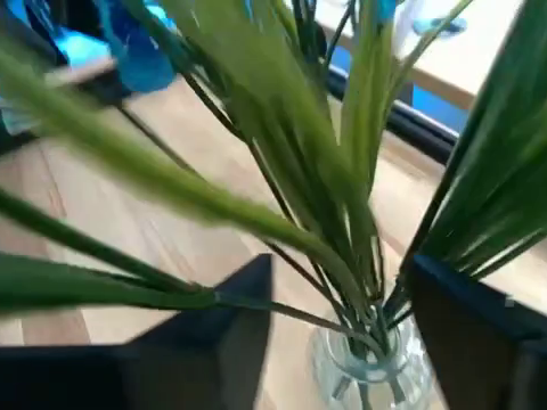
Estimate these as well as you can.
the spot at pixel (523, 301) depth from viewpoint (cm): 23.4
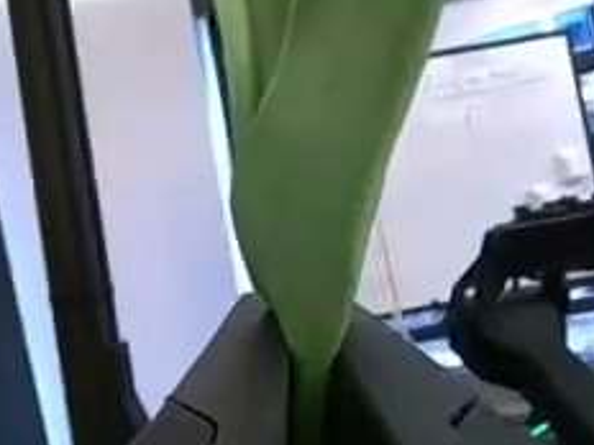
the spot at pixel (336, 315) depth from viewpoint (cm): 9.3
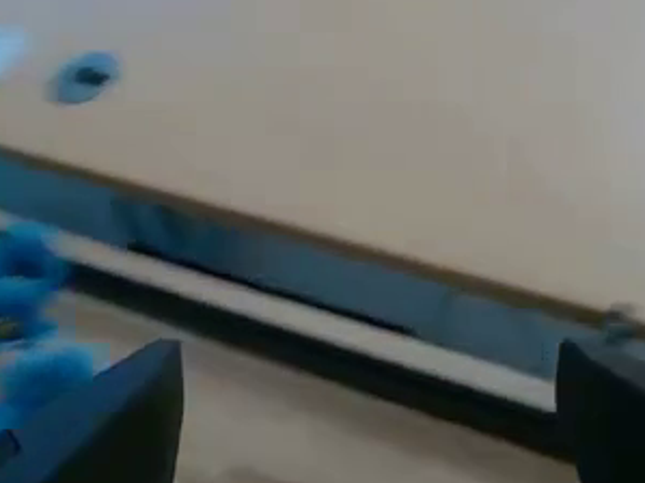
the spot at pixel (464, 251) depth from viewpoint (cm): 49.5
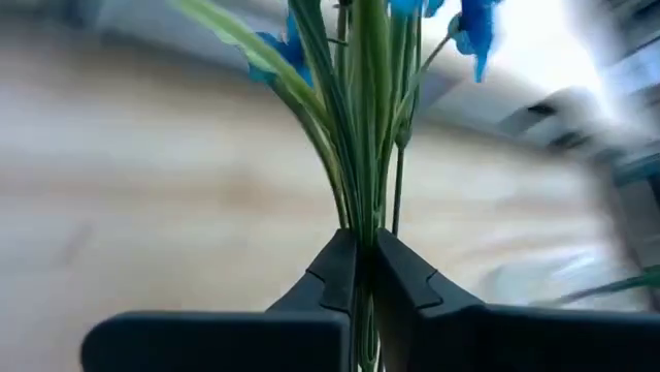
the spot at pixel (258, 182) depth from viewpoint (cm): 22.6
